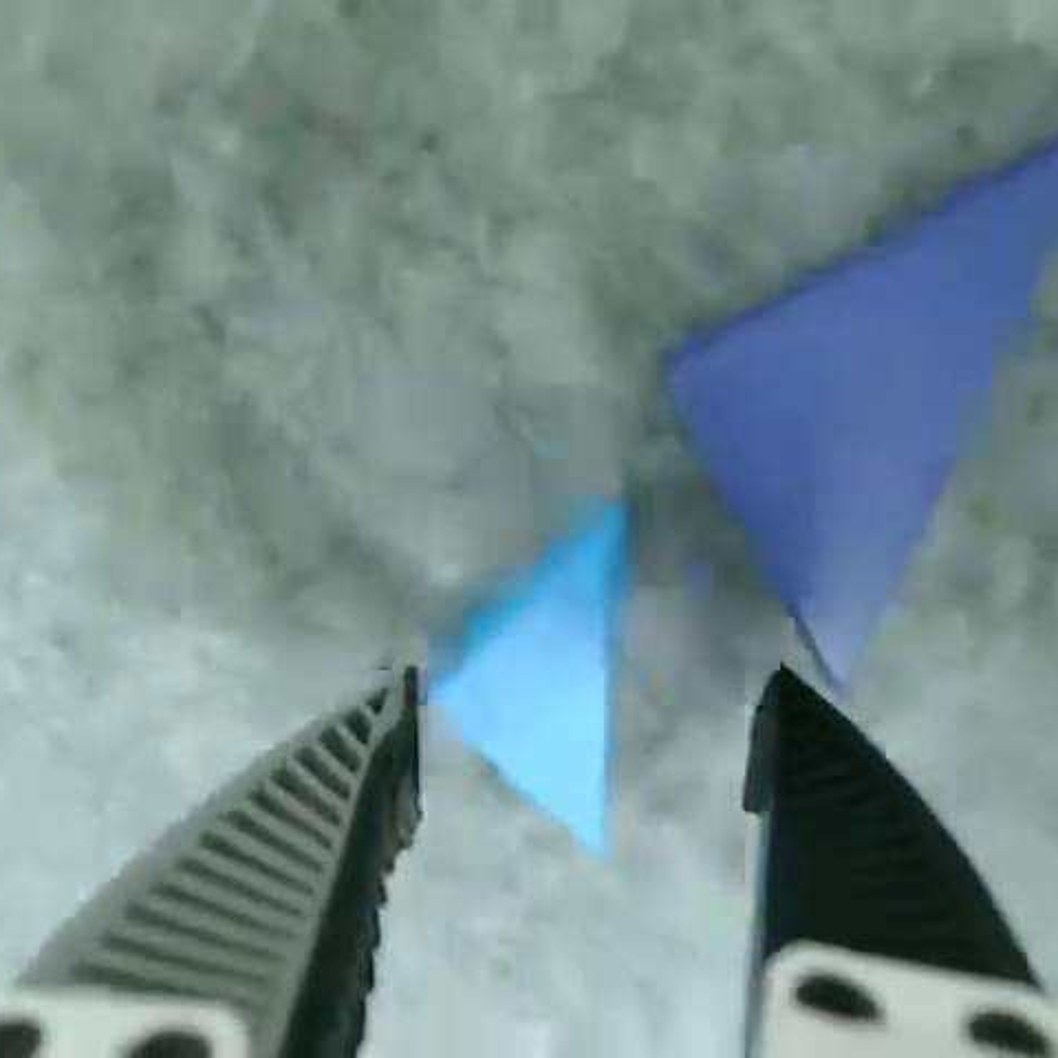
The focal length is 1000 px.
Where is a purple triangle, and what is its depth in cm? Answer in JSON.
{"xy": [865, 422], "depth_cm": 11.6}
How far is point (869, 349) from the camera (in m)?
0.112
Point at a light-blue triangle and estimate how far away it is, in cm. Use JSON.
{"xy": [538, 682], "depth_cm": 12.7}
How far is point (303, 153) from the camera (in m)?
0.102
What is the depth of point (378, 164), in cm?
10.3
